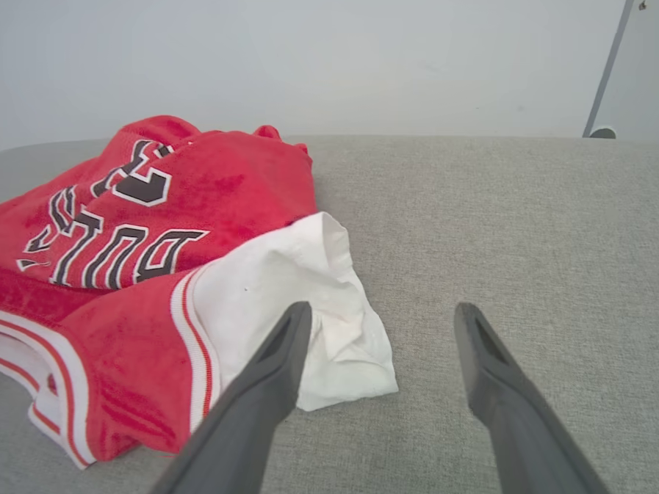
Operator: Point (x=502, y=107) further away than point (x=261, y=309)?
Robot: yes
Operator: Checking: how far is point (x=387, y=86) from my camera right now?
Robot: ~0.557 m
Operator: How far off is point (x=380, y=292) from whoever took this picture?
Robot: ~0.247 m
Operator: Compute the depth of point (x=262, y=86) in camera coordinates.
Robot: ~0.605 m
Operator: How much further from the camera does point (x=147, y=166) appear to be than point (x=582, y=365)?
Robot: ~0.058 m
